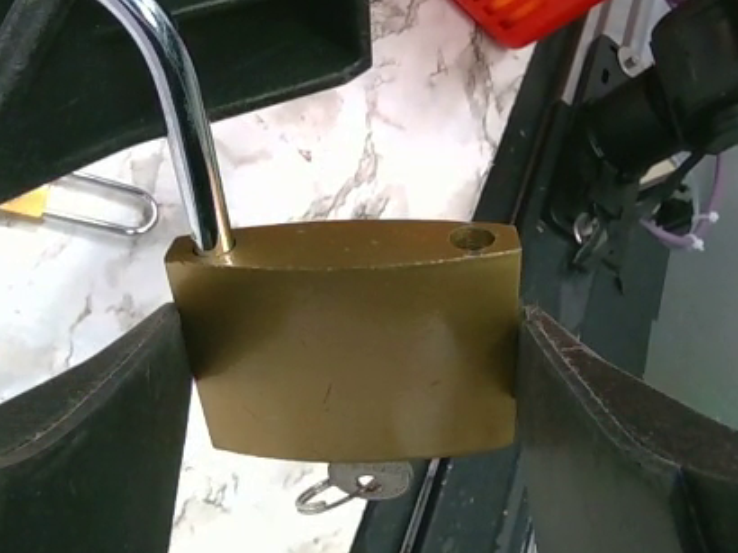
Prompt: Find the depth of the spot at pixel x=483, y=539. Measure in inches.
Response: 14.6 inches

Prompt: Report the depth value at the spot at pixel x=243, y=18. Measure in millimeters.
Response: 139 millimeters

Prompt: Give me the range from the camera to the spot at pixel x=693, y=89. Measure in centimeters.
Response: 41.0 centimeters

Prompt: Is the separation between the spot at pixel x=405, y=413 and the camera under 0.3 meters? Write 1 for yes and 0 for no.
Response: 1

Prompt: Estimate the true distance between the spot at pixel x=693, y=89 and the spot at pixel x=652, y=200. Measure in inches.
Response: 4.8 inches

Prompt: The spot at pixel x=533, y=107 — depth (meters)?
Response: 0.496 meters

